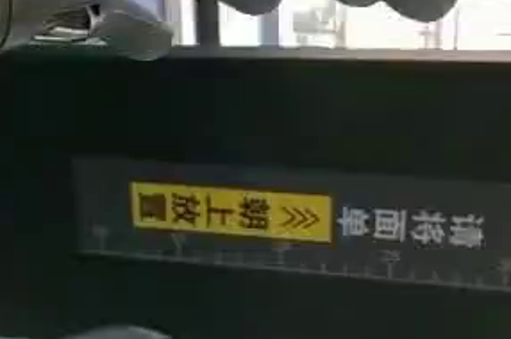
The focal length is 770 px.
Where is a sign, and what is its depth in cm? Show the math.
Pixel: (322, 223)
Edge pixels: (299, 272), (306, 172)
Size in pixels = √((306 - 299)² + (272 - 172)²) = 100 px
Physical size ≈ 4.6 cm
Distance = focal length × physical size / size in pixels = 770 × 4.6 / 100 = 35.4 cm
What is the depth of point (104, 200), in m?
0.358
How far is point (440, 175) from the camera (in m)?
0.318
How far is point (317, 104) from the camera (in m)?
0.323
